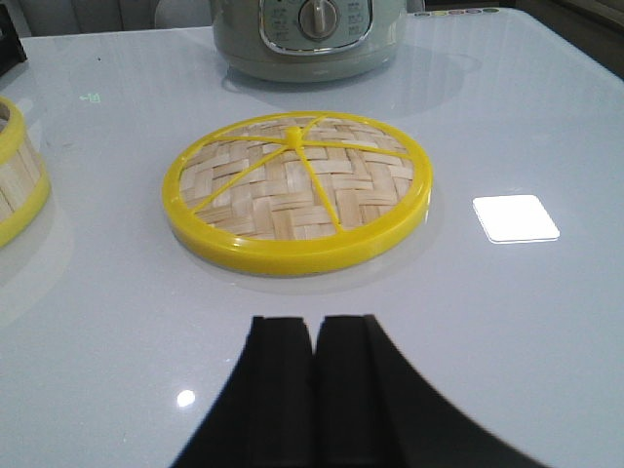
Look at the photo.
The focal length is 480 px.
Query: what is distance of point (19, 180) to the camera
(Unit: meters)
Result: 0.379 m
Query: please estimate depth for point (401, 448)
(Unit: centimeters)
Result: 6.6 cm
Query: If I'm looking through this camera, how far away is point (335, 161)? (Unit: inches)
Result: 14.8 in
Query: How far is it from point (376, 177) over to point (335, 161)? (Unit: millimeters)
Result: 35 mm
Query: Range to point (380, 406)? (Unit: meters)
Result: 0.080 m
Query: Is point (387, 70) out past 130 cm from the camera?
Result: No
